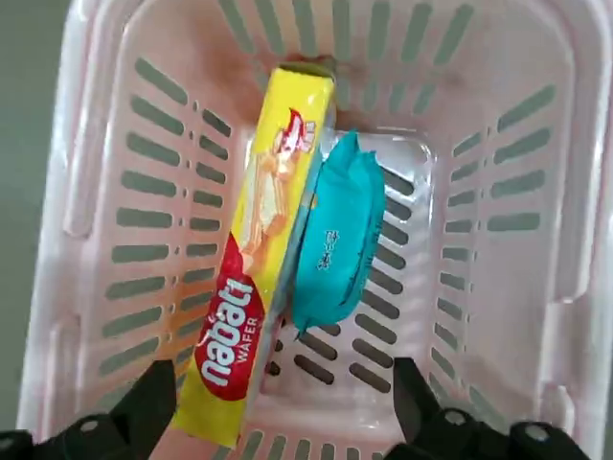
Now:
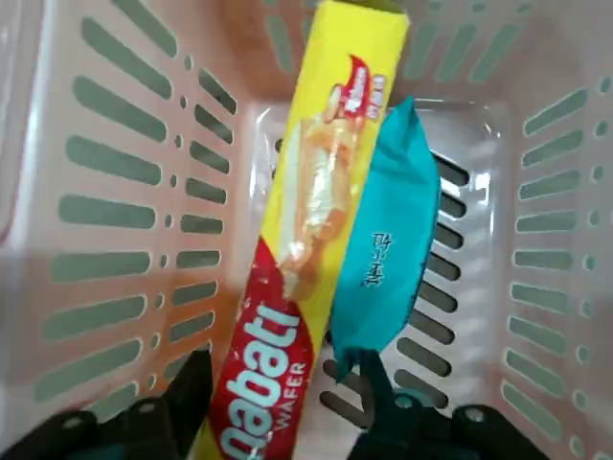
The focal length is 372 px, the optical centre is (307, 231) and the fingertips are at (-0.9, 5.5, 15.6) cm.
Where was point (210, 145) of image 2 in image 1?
[210, 163]
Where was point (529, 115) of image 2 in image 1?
[455, 143]
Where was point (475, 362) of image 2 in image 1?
[414, 333]
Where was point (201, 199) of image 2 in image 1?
[204, 205]
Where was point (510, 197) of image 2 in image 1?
[441, 206]
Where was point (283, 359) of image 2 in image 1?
[242, 314]
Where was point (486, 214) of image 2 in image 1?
[425, 218]
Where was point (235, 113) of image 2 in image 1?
[230, 136]
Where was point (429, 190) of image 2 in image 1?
[364, 198]
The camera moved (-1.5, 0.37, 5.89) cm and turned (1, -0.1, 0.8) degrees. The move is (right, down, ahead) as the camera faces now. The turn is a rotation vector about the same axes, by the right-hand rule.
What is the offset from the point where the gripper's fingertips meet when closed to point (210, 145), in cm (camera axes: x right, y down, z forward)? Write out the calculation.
Same point in image 1: (210, 163)
Lens distortion: small
Corrected for the turn = (210, 163) rotated by (-1, 0.1, -0.8) degrees = (210, 171)
Parallax in y = 171 - 145 = 26 px
Pixels from centre = 171 - 231 = -60 px
Depth = (focal length · move down - pixels from centre · move ahead) / parallax = (372 · 0.37 - (-60) · 5.89) / 26 = (137.64 - (-353.4)) / 26 = 491.04 / 26 = 18.9 cm
Right of the camera = (x - centre x) · depth / focal length = (210 - 307) · 18.9 / 372 = -4.9 cm
Down from the camera = (y - centre y) · depth / focal length = (145 - 231) · 18.9 / 372 = -4.4 cm
From the fingertips = (right, down, depth) - fingertips = (-4.9, -4.4, 18.9) - (-0.9, 5.5, 15.6) = (-4.0, -9.9, 3.3) cm
Would the fingertips close on that exact spot? no
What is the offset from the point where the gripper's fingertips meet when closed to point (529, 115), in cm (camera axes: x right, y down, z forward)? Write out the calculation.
Same point in image 1: (455, 143)
Lens distortion: small
Corrected for the turn = (455, 143) rotated by (-1, 0.1, -0.8) degrees = (454, 148)
Parallax in x = 454 - 529 = -75 px
Pixels from centre = 454 - 307 = 147 px
Depth = (focal length · move right - pixels from centre · move ahead) / parallax = (372 · (-1.5) - 147 · 5.89) / (-75) = (-558 - 865.83) / (-75) = -1423.83 / (-75) = 19.0 cm
Right of the camera ≈ 11.5 cm
Down from the camera ≈ -6.0 cm
From the fingertips = (right, down, depth) - fingertips = (11.5, -6.0, 19.0) - (-0.9, 5.5, 15.6) = (12.4, -11.5, 3.4) cm
Would the fingertips close on that exact spot? no
